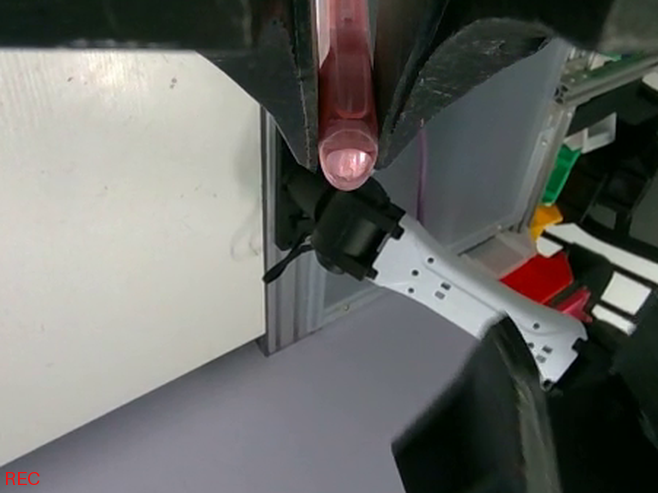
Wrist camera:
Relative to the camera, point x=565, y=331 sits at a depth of 0.499 m.
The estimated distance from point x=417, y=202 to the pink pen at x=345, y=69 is 0.695 m.
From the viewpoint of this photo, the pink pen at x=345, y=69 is 0.129 m away.
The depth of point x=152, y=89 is 0.471 m.
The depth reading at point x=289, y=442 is 0.718 m.
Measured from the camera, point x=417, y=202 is 0.812 m away.
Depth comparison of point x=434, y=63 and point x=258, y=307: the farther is point x=258, y=307.
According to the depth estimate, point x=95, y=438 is 0.702 m from the camera.
